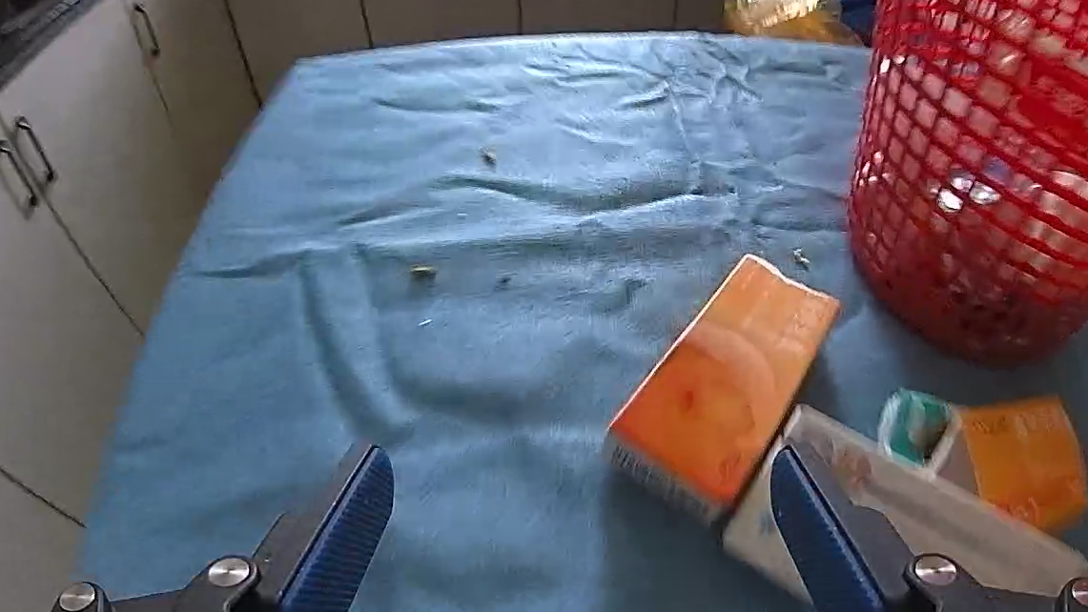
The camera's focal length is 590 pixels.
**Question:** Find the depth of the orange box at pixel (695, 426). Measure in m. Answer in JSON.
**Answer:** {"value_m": 0.186}

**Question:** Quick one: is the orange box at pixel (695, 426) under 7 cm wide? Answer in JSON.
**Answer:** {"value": true}

